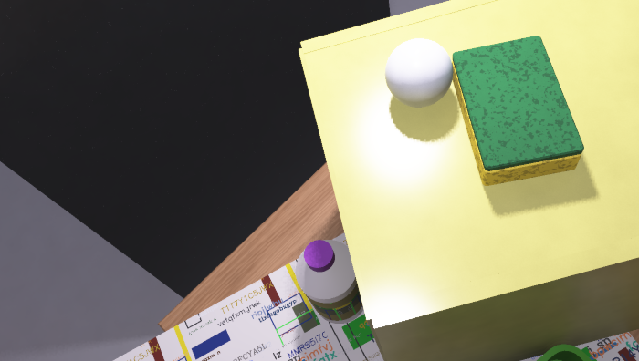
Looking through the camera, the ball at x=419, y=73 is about forty-three centimetres away.
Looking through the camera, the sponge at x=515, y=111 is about forty-two centimetres away.
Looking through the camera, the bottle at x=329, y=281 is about sixty centimetres away.
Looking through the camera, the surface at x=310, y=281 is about sixty-one centimetres away.
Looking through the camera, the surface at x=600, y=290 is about forty-four centimetres away.
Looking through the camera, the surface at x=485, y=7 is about fifty-one centimetres away.
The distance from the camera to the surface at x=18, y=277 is one hundred ninety centimetres.
